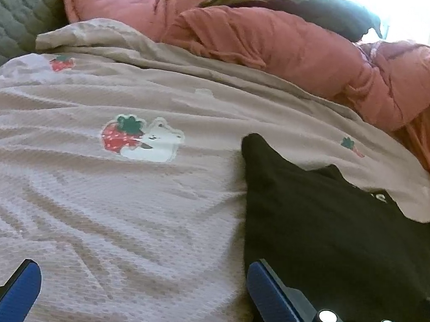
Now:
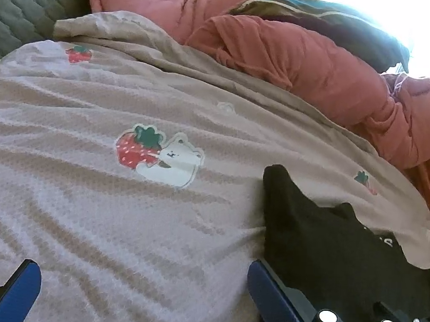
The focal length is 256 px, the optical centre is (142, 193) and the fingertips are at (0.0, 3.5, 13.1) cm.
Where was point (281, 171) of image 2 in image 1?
[257, 140]
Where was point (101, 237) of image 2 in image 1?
[91, 210]
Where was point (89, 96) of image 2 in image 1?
[73, 97]
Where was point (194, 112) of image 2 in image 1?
[172, 100]
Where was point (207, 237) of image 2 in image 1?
[190, 201]
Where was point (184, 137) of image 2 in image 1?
[163, 121]
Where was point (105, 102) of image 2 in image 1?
[88, 100]
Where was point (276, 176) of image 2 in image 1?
[253, 145]
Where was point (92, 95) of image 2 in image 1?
[76, 95]
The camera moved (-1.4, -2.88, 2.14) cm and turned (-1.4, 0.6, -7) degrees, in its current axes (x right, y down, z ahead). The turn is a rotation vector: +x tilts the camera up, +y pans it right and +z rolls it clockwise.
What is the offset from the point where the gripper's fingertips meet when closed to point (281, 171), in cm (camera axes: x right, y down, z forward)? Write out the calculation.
In image 1: (257, 140)
Lens distortion: too large to triangulate
Depth ~ 24.2 cm
Right of the camera ~ 14.7 cm
Down from the camera ~ -2.3 cm
Offset = (right, down, depth) - fingertips = (14.7, -2.3, 24.2) - (0.0, 3.5, 13.1) = (14.7, -5.8, 11.1) cm
If I closed now, would that point be between the fingertips? no
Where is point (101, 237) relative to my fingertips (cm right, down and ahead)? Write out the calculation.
In image 1: (91, 210)
Lens distortion: small
With the camera's turn undone = (91, 210) rotated by (1.4, -0.6, 7) degrees = (87, 197)
Disparity in y = 197 - 237 = -40 px
Pixels from centre = 197 - 193 = 4 px
Depth = (focal length * move down - pixels from centre * move ahead) / disparity = (256 * (-2.88) - 4 * 2.14) / (-40) = (-737.28 - 8.56) / (-40) = -745.84 / (-40) = 18.6 cm
Right of the camera = (x - centre x) * depth / focal length = (101 - 142) * 18.6 / 256 = -3.0 cm
Down from the camera = (y - centre y) * depth / focal length = (237 - 193) * 18.6 / 256 = 3.2 cm
Offset = (right, down, depth) - fingertips = (-3.0, 3.2, 18.6) - (0.0, 3.5, 13.1) = (-3.0, -0.3, 5.5) cm
If I closed now, would that point be between the fingertips? no
